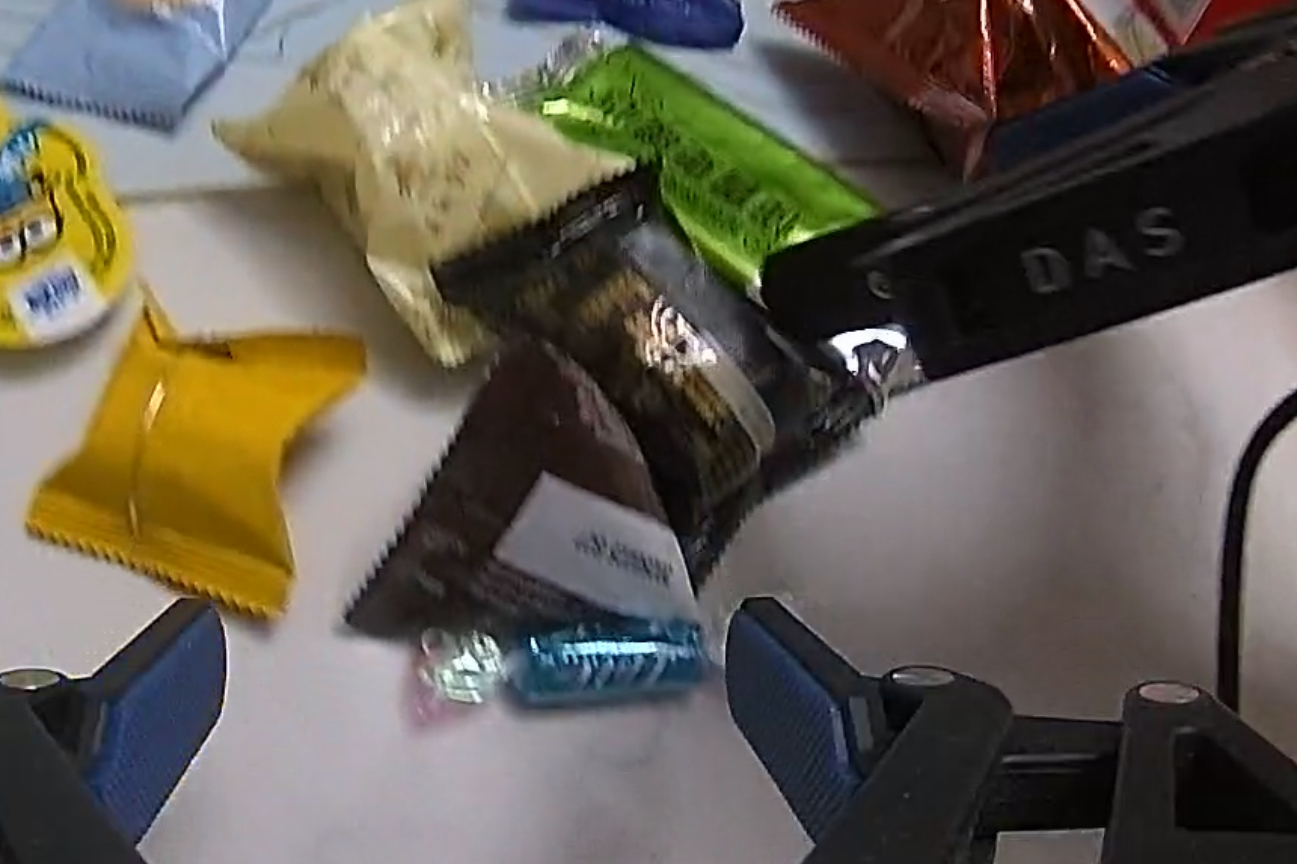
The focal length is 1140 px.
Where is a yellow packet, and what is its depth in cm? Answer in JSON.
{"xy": [168, 486], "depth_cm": 20.4}
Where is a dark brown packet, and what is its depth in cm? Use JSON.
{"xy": [729, 410], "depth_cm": 21.0}
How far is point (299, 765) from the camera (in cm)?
19.3
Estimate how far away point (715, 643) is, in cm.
21.0
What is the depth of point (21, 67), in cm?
28.8
